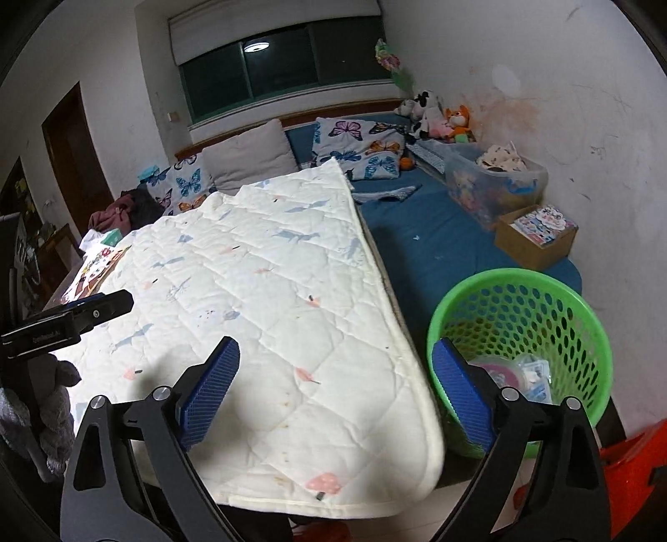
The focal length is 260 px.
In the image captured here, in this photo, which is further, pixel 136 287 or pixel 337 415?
pixel 136 287

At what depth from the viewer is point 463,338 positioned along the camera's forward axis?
37.2cm

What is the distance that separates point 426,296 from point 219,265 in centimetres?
53.1

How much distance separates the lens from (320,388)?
212mm

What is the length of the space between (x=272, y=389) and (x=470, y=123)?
1498 millimetres

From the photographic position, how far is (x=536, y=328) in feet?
1.05

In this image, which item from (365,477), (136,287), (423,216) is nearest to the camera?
(365,477)

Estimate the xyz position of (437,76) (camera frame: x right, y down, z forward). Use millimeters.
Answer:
(661, -1250, 1219)

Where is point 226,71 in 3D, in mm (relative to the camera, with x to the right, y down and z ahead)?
(-1062, -1941, 1793)

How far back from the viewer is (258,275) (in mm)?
359

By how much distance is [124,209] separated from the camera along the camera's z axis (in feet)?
4.62

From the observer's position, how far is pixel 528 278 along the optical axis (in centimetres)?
30.4

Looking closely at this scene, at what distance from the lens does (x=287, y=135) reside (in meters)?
1.55

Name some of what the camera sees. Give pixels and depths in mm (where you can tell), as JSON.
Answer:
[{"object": "round lid", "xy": [517, 373], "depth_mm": 231}, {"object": "green mesh basket", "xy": [517, 277]}, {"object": "cardboard box", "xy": [535, 233], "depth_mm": 657}, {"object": "white quilt", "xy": [271, 271], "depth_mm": 359}, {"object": "clear plastic bin", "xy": [492, 183]}]

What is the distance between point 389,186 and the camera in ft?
4.31

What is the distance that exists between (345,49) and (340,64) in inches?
7.03

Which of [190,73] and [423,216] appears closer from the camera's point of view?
[423,216]

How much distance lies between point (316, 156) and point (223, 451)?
64.92 inches
